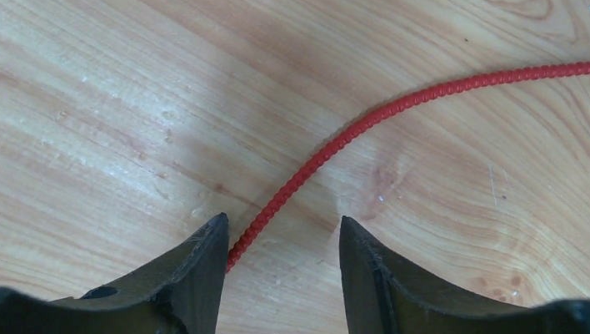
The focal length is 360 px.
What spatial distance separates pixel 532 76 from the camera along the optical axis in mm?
156

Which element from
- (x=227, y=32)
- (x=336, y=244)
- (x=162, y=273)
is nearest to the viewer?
(x=162, y=273)

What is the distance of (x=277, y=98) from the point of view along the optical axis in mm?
144

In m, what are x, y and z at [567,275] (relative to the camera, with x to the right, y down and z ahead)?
(0.140, 0.056, 0.184)

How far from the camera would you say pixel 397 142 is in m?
0.156

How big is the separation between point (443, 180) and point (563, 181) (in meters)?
0.062

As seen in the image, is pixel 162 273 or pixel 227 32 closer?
pixel 162 273

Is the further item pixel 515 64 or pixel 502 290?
pixel 502 290

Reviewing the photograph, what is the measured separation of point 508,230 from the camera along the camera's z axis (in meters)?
0.173

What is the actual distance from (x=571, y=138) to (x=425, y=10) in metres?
0.093

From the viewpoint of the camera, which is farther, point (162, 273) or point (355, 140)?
point (355, 140)

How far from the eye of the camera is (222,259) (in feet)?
0.419

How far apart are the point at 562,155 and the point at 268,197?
0.452 ft

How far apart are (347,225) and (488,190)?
3.21 inches

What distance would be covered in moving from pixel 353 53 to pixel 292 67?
2.5 cm

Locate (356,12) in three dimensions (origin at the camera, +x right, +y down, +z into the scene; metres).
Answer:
(0.024, -0.060, 0.142)

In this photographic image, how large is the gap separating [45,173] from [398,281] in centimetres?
13.4

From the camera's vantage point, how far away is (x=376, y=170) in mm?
157

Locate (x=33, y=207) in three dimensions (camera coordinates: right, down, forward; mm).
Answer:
(-103, 16, 138)

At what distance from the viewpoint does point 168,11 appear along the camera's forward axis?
0.132 metres

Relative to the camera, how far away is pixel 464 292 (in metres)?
0.078

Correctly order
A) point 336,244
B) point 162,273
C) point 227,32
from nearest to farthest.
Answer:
point 162,273 < point 227,32 < point 336,244

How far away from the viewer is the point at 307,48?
0.467 ft
